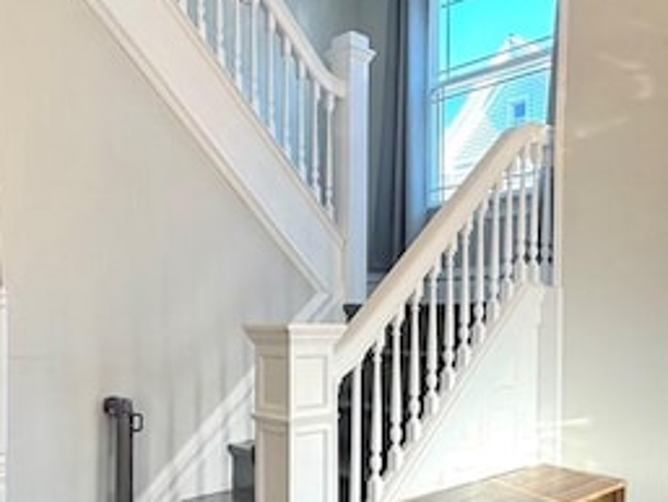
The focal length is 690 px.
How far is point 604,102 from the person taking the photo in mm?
2649

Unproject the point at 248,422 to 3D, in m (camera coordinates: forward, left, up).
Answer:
(2.81, 0.37, -0.74)

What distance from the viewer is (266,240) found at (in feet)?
9.63

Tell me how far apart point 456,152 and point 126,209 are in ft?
7.58

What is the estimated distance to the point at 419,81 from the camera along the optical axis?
4228 mm

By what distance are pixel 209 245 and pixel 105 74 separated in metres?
0.73

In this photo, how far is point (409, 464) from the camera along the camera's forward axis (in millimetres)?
2109

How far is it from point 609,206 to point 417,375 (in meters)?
0.99

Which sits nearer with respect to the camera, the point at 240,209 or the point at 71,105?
the point at 71,105

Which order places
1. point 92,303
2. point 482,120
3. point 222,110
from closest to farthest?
point 92,303
point 222,110
point 482,120

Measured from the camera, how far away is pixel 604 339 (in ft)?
8.41

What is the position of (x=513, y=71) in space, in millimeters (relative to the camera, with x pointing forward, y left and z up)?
(3982, -944, 933)

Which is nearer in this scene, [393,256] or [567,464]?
[567,464]

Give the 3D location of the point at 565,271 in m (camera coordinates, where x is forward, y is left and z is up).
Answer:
(2.69, -0.86, -0.10)

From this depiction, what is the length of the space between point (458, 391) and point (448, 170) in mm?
2165

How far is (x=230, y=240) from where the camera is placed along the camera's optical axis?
280 cm

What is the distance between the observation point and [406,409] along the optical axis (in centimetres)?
243

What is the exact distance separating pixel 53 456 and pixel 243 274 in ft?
3.42

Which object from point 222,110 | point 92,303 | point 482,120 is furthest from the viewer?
point 482,120

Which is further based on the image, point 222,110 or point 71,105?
point 222,110

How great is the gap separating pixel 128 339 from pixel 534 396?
1.54m

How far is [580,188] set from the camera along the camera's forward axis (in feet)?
8.79

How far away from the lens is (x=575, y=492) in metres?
2.21
